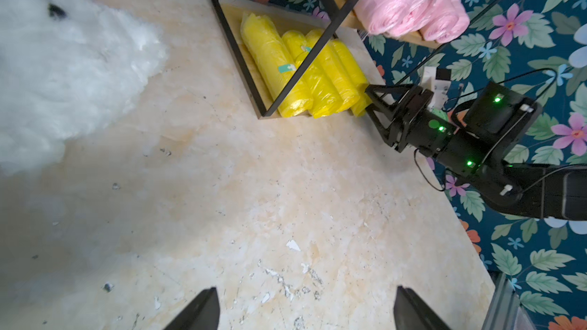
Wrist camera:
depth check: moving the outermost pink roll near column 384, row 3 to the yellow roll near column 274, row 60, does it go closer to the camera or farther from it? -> farther
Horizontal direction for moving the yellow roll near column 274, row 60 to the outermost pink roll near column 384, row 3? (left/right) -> right
